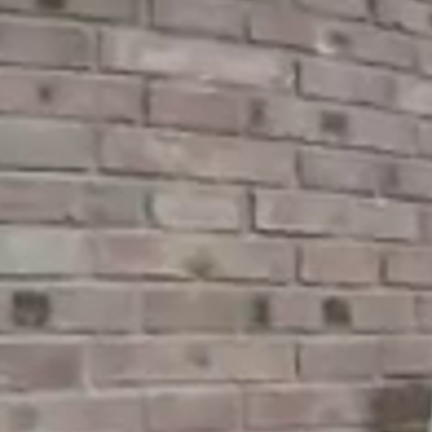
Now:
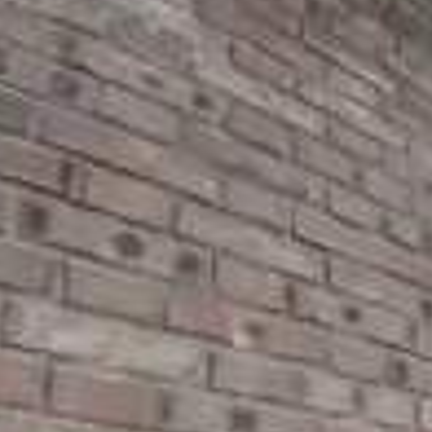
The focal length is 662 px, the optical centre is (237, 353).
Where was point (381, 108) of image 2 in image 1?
out of view
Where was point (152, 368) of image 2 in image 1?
[241, 78]
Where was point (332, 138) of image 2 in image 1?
out of view
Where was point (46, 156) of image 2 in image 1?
out of view
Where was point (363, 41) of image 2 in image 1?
out of view
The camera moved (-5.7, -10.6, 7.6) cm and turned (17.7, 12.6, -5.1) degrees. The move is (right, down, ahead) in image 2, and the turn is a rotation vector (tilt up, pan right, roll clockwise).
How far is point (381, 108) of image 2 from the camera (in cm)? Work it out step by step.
In image 1: out of view, so can't triangulate
Depth by eye: about 108.3 cm
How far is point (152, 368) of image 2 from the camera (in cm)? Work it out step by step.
In image 1: (241, 78)
Lens distortion: too large to triangulate
Depth by eye: about 72.6 cm
